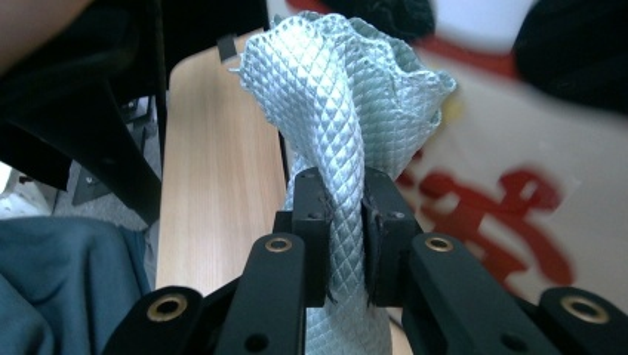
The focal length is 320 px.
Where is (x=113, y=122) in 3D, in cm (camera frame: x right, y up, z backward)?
(-21.5, 6.0, -34.6)

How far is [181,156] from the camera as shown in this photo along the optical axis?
1.007 ft

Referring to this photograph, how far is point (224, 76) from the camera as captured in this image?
355mm

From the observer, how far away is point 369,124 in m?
0.088

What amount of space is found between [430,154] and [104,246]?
0.282 m

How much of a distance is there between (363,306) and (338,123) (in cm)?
4.9

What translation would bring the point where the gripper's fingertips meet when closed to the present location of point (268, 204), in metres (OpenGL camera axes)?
(-0.043, -0.015, -0.139)

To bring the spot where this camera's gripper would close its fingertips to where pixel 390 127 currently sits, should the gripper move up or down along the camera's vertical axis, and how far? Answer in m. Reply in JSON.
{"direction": "up", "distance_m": 0.019}

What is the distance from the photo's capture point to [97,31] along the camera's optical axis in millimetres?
275

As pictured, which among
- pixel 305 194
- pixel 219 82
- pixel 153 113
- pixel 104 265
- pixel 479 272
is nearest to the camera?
pixel 479 272

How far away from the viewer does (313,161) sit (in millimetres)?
97

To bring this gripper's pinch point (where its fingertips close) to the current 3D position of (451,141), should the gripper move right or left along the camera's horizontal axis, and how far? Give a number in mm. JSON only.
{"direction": "right", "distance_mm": 29}

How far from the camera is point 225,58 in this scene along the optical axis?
1.209 ft

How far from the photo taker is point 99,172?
1.250ft

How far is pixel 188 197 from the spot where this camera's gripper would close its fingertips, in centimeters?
20.2

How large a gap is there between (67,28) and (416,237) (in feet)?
1.128

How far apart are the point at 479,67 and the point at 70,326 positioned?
275mm

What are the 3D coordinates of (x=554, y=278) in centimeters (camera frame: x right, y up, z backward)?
(6.9, -2.9, -9.1)

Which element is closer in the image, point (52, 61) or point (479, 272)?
point (479, 272)

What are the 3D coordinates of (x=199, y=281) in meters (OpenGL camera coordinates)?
(-0.082, -0.076, -0.233)

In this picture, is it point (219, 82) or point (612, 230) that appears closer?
point (612, 230)

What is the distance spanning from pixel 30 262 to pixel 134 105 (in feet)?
4.638

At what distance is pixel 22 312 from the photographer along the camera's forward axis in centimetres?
20.7

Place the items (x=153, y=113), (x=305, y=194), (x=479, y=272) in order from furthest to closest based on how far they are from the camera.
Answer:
(x=153, y=113)
(x=305, y=194)
(x=479, y=272)

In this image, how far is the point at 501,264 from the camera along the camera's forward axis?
10.1 centimetres

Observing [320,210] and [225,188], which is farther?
[225,188]

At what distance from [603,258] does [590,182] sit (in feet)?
0.072
